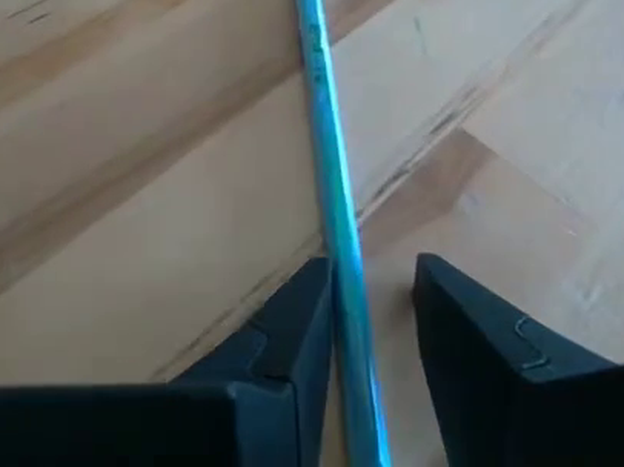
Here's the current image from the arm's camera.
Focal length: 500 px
- vertical error from the gripper's centerline to the blue pencil near (326, 114), wrist view: up 1 in
- the blue pencil near (326, 114) side relative to gripper (left/right): left
